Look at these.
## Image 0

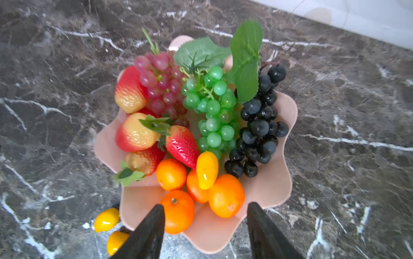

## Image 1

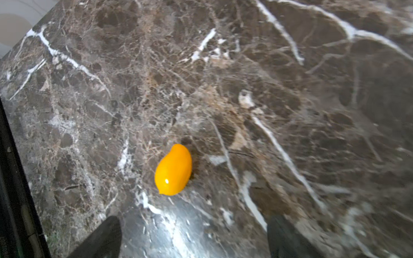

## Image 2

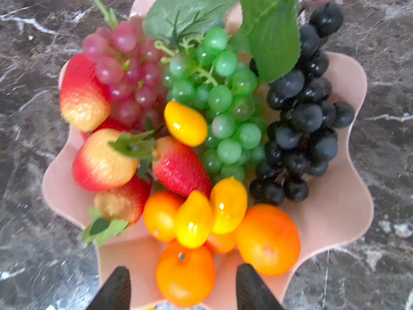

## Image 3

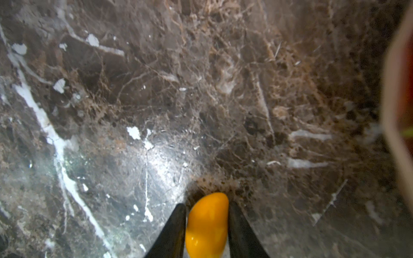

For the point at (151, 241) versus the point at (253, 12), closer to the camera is the point at (253, 12).
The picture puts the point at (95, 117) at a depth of 10.3 cm.
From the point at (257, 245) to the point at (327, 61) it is 9.8 cm.
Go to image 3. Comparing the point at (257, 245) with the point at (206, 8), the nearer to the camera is the point at (257, 245).
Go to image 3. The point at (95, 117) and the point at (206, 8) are 10.0 cm apart.
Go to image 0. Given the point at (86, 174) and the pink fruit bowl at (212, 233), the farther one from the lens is the point at (86, 174).
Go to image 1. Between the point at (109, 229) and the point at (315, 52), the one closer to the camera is the point at (109, 229).
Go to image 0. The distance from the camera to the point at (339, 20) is 28.6 cm.
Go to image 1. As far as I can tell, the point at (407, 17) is 15.7 cm from the camera.
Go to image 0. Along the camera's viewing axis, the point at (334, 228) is 20.7 cm out.
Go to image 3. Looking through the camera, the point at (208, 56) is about 9.0 cm away.
